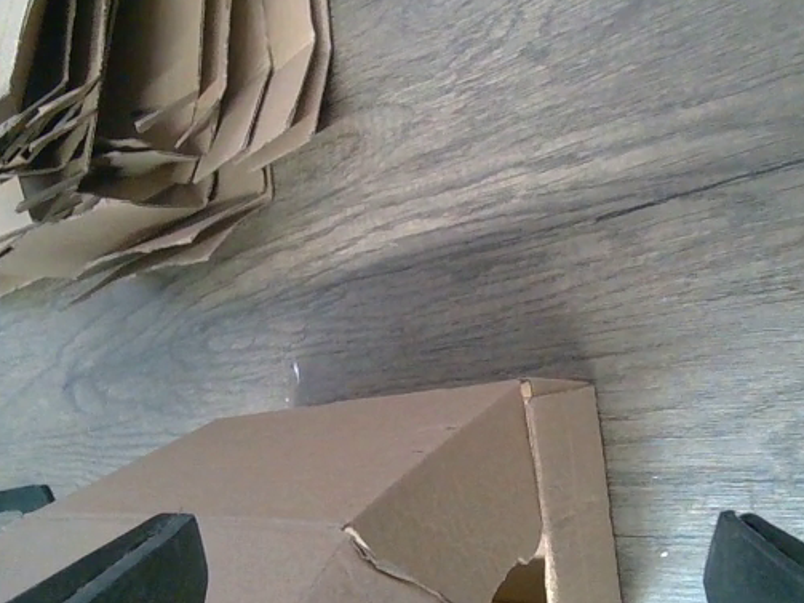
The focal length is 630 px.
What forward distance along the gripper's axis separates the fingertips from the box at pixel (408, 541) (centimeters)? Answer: 3.9
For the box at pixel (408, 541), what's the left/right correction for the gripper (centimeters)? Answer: 1.1 to the left
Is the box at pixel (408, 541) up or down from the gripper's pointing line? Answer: down
